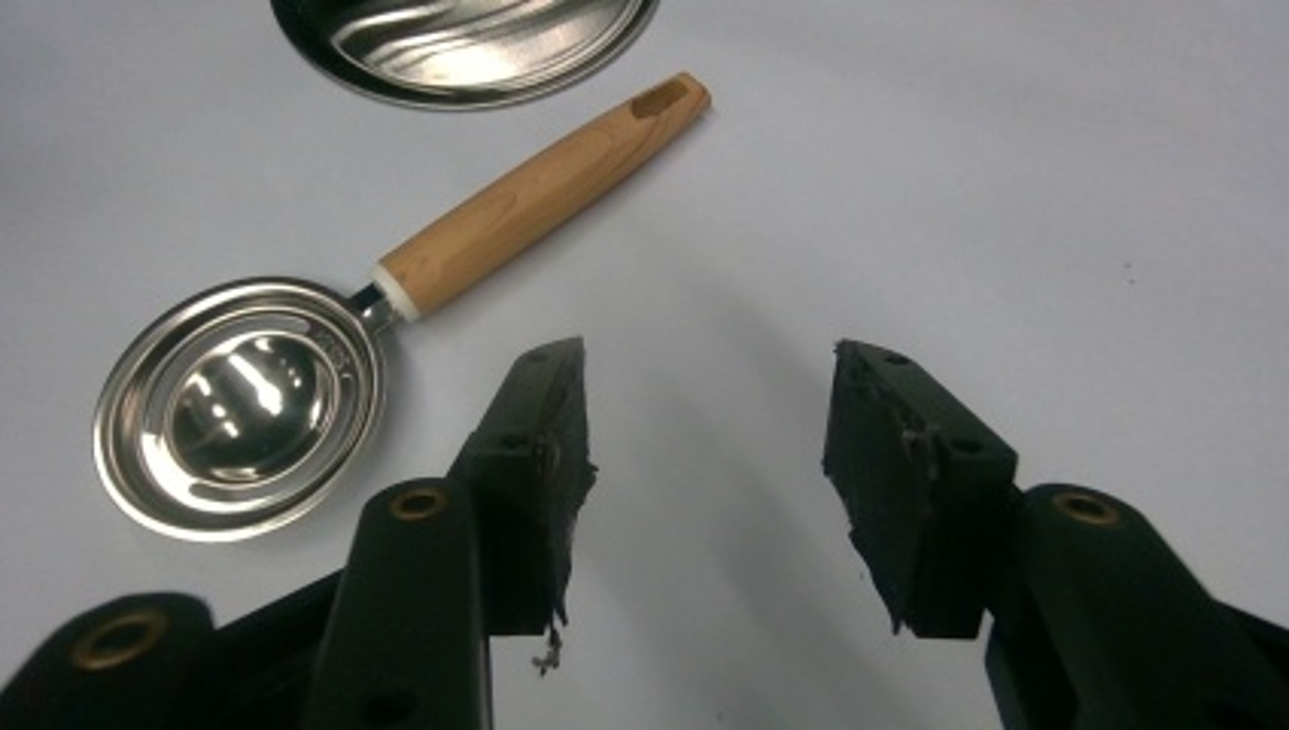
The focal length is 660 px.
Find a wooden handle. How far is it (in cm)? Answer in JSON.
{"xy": [557, 184], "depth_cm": 19.6}
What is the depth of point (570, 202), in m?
0.199
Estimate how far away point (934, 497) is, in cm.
7.3
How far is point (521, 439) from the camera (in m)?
0.078
